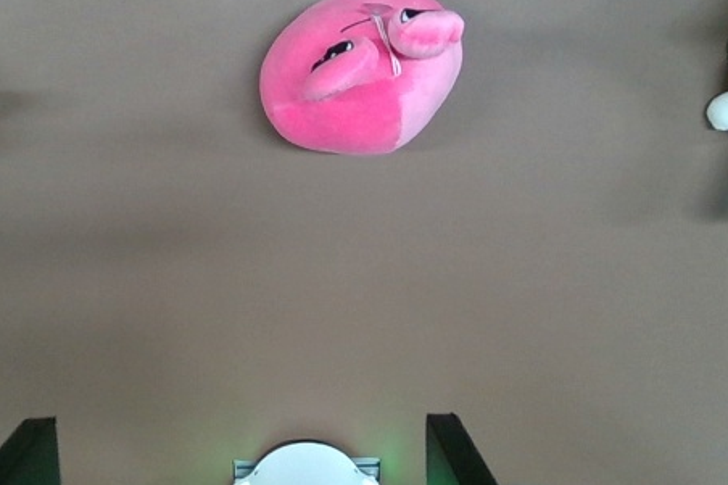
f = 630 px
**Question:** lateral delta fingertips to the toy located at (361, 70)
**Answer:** 7.4 cm right

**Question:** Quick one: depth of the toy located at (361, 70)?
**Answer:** 48.5 cm

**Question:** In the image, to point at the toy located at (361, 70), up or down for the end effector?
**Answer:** up

